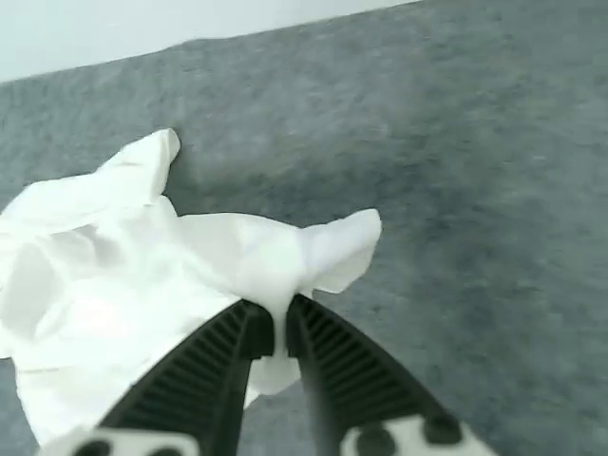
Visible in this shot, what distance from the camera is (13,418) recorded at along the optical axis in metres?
0.294

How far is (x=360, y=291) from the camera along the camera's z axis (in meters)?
0.280

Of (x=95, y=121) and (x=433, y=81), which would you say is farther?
(x=95, y=121)

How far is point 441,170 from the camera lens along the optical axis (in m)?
0.291

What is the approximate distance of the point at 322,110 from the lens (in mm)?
315

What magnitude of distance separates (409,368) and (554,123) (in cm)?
18.8

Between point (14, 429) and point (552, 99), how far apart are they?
429 mm

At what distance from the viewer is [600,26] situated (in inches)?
11.75

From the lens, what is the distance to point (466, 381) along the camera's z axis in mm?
257

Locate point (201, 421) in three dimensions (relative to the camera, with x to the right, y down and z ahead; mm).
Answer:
(-19, 37, 82)

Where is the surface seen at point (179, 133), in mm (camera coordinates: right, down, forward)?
(-95, -73, 328)

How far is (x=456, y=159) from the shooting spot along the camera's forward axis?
0.955 ft

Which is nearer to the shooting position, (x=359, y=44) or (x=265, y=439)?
(x=265, y=439)

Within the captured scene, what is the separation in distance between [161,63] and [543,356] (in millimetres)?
343

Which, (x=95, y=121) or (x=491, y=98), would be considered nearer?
(x=491, y=98)

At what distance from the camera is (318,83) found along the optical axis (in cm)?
32.1

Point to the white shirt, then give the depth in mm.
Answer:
(104, 275), 208 mm

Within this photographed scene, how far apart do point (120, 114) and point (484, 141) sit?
274mm
